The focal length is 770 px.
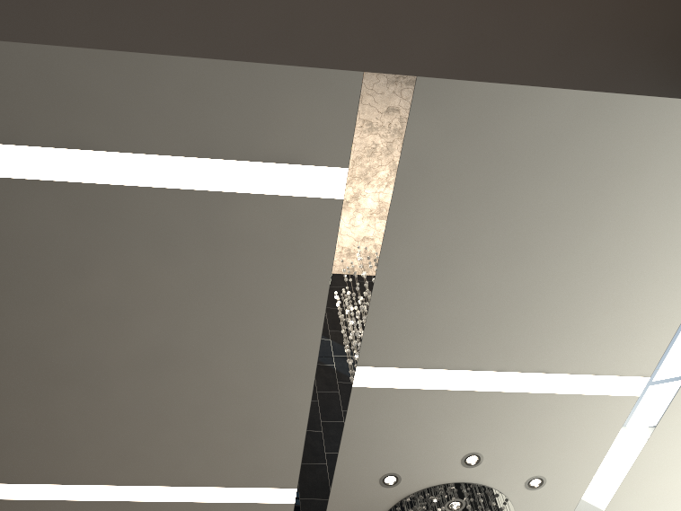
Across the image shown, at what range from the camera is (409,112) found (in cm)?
483

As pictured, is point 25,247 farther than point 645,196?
No

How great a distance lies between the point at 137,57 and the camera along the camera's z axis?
448 cm

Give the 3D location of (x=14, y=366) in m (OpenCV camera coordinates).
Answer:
(-2.32, 0.75, 5.41)

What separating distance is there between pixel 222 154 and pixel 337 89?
2.44 ft

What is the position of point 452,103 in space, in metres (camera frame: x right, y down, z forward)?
(0.62, -0.82, 4.83)

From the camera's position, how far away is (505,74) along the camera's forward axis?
1401 millimetres

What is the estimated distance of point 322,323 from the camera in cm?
553

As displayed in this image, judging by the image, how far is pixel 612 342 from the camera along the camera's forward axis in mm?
5933

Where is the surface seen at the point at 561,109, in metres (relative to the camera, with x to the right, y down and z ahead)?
(1.26, -0.79, 4.93)

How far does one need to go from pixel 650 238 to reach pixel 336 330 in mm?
2157

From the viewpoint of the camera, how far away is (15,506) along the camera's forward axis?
6.15m

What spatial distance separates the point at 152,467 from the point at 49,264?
6.47 ft

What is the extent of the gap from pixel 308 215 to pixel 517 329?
181cm

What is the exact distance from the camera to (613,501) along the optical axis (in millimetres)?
6980

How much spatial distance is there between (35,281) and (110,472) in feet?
6.09

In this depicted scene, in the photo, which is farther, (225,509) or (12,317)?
(225,509)

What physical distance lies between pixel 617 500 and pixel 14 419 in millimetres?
5311

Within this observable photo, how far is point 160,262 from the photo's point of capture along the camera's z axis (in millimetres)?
5124

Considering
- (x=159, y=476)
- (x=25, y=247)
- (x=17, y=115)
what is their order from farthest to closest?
(x=159, y=476), (x=25, y=247), (x=17, y=115)

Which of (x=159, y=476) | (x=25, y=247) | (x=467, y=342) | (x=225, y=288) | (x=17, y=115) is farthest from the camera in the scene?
(x=159, y=476)

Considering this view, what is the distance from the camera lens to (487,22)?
53.4 inches

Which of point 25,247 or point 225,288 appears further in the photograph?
point 225,288
